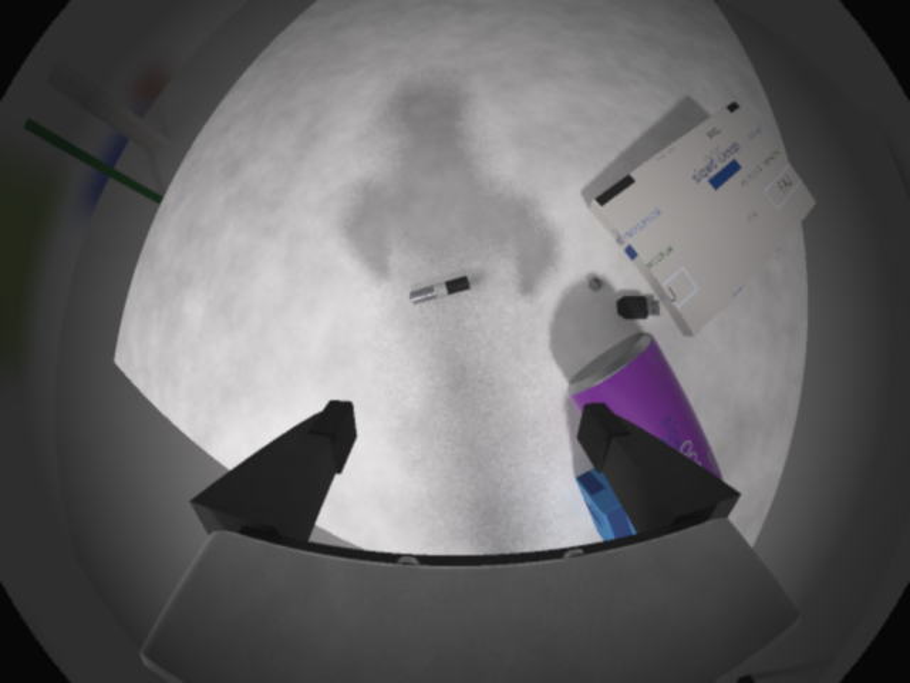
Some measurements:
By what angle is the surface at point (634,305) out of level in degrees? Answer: 2
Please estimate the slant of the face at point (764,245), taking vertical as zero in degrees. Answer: 79
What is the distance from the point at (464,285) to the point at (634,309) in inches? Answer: 5.0
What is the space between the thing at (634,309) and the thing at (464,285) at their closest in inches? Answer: 4.4
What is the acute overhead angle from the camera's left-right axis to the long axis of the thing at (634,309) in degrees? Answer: 0
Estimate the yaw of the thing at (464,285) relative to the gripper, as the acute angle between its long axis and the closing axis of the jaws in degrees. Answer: 15
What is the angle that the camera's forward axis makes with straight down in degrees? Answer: 10
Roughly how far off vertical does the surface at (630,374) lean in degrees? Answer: 83
